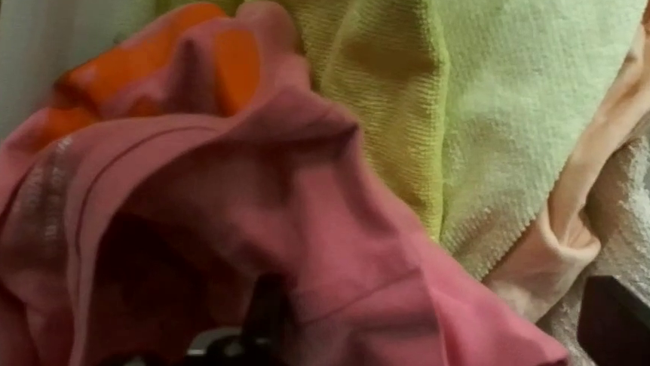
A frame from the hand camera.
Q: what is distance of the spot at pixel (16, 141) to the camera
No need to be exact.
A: ~0.19 m.
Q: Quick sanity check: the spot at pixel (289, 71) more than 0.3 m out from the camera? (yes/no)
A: No.
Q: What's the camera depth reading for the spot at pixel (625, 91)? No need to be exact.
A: ~0.20 m.
